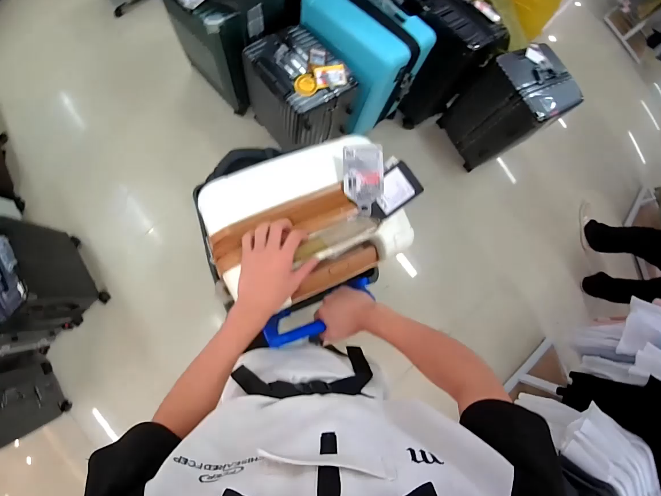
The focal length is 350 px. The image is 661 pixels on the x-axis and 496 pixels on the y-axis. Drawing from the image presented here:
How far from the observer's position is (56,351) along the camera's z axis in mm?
1450

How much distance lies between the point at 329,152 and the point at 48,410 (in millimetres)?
1860

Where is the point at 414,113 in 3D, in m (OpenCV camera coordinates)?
(0.459, -0.704, 1.732)

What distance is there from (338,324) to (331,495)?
16.09 inches

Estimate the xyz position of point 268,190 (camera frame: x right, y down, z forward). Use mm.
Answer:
(-103, -100, 592)

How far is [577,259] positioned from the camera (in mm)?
1869

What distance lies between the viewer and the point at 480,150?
1.629 meters

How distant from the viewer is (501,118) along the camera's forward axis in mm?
1299

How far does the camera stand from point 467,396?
0.380 meters

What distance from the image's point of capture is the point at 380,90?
47.01 inches

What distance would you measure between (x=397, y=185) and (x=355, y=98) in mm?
780

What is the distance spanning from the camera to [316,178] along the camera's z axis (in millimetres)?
603

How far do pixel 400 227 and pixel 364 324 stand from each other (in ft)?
0.615

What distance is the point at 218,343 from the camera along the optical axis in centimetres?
45.2

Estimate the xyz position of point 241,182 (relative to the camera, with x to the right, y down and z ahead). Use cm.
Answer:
(-15.2, -11.6, 59.3)

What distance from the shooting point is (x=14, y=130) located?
10.462 ft

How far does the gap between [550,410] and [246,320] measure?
115.3 centimetres
